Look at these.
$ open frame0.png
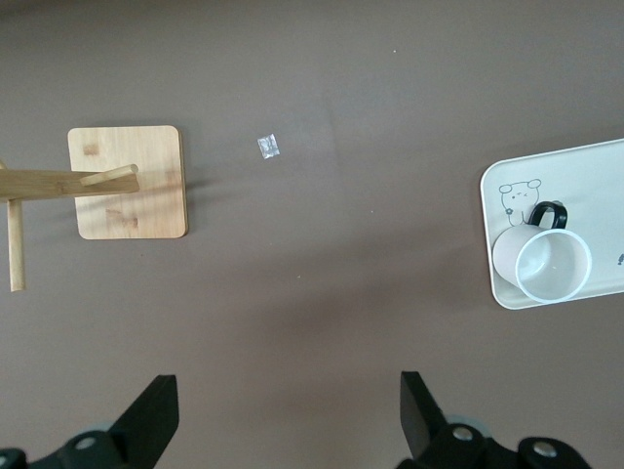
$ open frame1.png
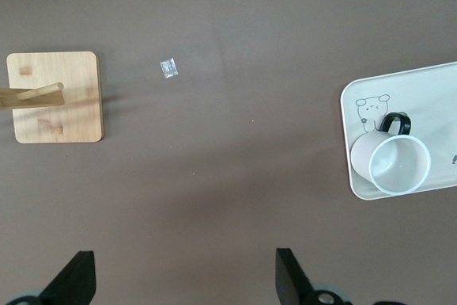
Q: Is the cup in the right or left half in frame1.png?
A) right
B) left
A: A
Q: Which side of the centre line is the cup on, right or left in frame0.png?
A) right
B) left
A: A
